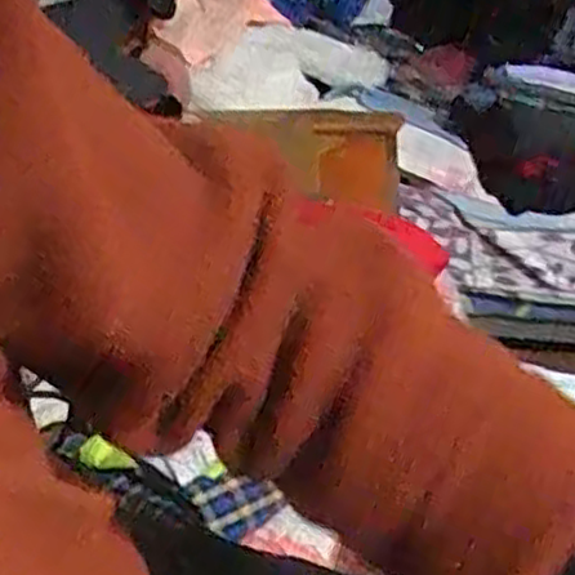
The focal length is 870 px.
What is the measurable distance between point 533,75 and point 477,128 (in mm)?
153

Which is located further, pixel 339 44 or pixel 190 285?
pixel 339 44

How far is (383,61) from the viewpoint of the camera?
134.8 cm

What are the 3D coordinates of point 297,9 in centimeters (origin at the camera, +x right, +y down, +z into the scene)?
(1.7, -49.8, 155.6)

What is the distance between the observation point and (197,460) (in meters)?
0.605

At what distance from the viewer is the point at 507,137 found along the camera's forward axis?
1.282m

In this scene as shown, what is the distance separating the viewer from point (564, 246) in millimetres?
1166

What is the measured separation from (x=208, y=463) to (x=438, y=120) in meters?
0.864

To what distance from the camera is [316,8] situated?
61.30 inches

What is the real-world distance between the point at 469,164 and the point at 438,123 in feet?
0.325

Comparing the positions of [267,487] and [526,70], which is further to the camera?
[526,70]

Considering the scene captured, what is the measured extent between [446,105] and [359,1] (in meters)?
0.299

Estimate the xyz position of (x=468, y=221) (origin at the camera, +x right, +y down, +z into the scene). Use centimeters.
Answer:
(25.0, -9.2, 120.0)

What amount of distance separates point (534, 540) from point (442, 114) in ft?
3.672

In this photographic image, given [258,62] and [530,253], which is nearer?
[530,253]

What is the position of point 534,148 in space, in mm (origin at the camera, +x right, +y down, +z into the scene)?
(358, -201, 1260)

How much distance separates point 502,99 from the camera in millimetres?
1216

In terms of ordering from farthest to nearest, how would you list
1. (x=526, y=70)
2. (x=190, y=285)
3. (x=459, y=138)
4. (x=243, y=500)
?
(x=459, y=138) > (x=526, y=70) > (x=243, y=500) > (x=190, y=285)

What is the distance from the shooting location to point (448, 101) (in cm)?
130.5

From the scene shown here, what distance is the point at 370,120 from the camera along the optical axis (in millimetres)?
996

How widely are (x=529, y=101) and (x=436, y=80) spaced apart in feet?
0.534

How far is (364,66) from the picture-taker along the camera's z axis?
4.480ft

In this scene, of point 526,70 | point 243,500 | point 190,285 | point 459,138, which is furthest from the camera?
point 459,138
